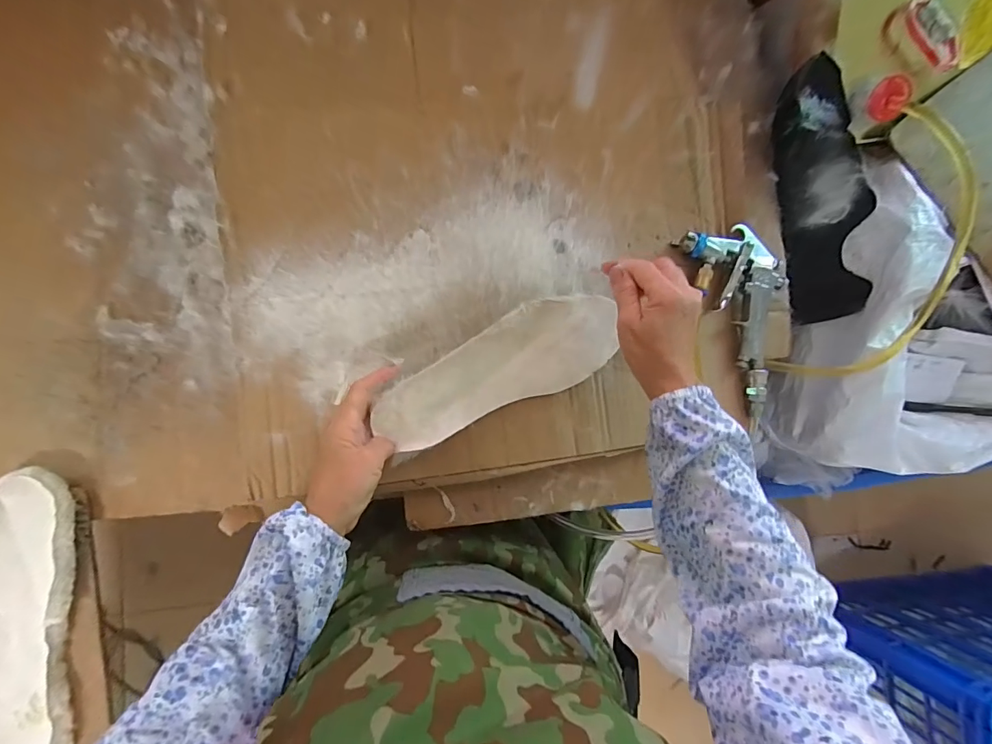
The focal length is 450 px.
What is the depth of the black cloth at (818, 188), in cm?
53.2
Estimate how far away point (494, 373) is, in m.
0.439
